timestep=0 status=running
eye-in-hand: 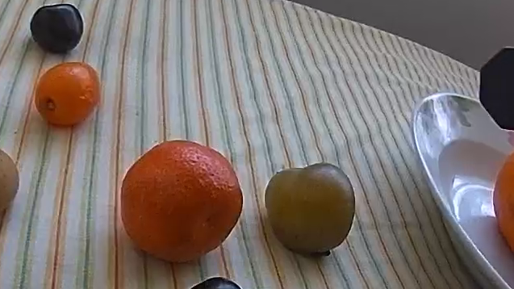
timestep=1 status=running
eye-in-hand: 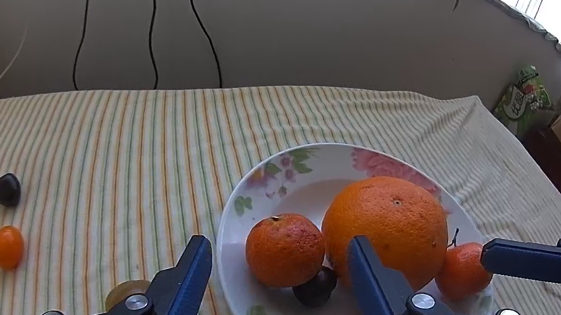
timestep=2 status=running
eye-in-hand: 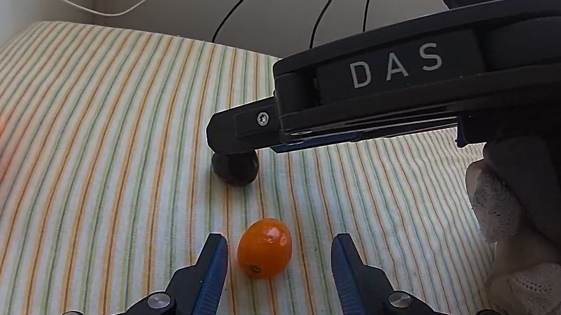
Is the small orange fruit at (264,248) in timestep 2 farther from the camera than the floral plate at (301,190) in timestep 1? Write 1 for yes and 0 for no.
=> 0
